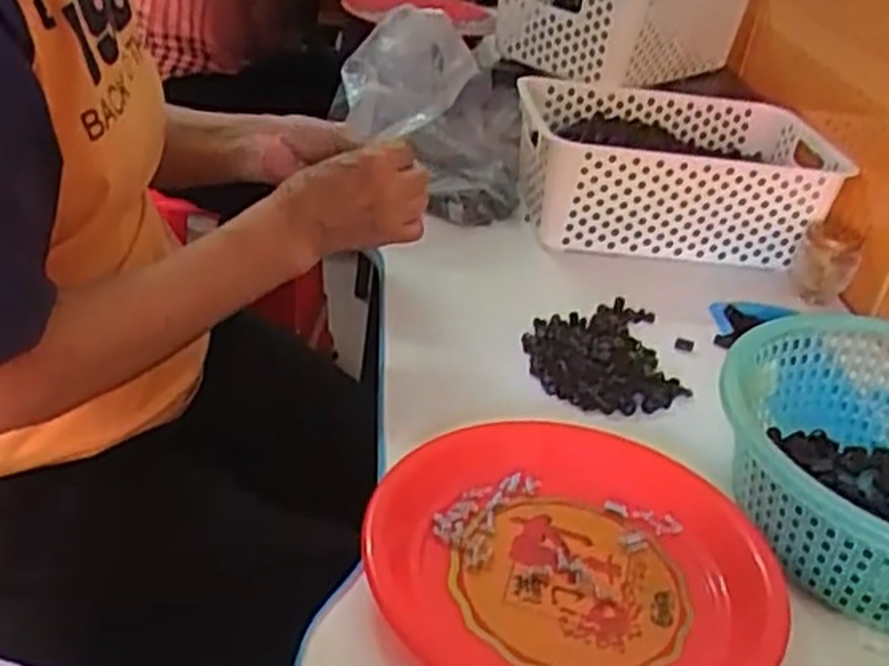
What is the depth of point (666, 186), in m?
0.885
